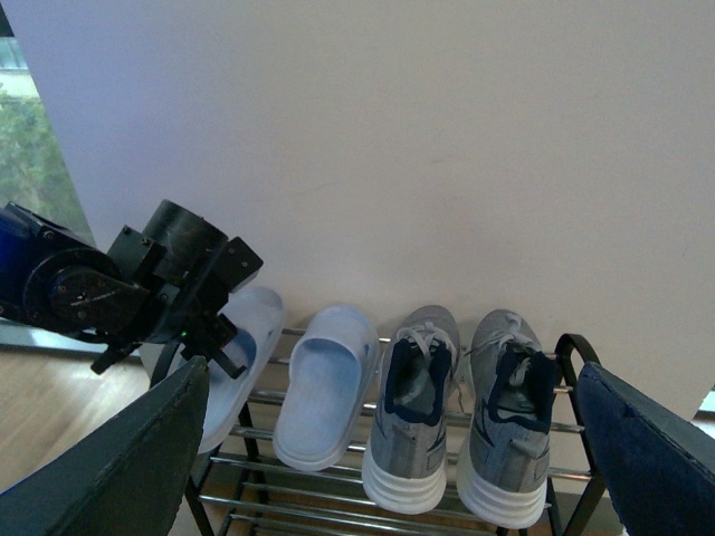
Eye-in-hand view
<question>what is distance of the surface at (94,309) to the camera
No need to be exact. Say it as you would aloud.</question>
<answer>Two hundred eighty-six millimetres.</answer>
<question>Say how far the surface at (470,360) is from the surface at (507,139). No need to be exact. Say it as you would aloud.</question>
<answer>Two hundred forty-nine millimetres.</answer>
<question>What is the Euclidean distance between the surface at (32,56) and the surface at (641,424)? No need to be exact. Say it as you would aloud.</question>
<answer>Six hundred fifty-eight millimetres.</answer>
